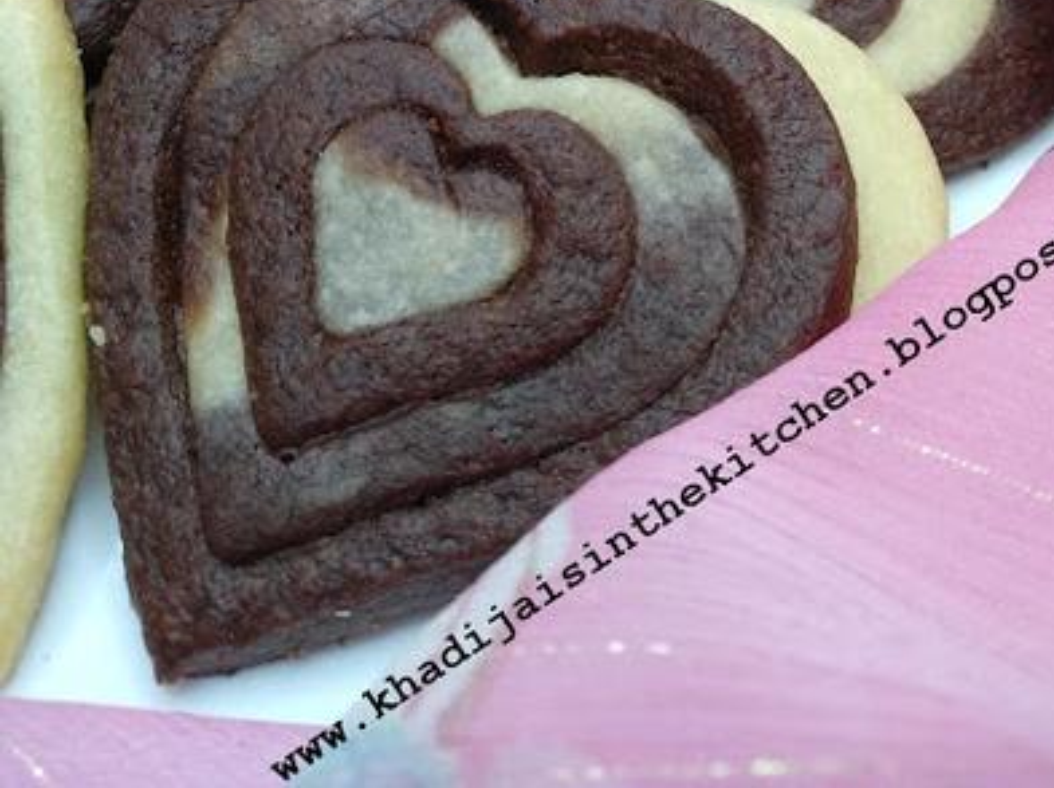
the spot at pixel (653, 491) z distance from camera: 23.3 centimetres
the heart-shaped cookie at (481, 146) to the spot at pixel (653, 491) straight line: 3.4 centimetres
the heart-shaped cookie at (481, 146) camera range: 25.1 centimetres
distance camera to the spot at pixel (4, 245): 25.5 centimetres
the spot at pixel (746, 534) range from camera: 22.9 centimetres
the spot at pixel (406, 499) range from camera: 24.3 centimetres
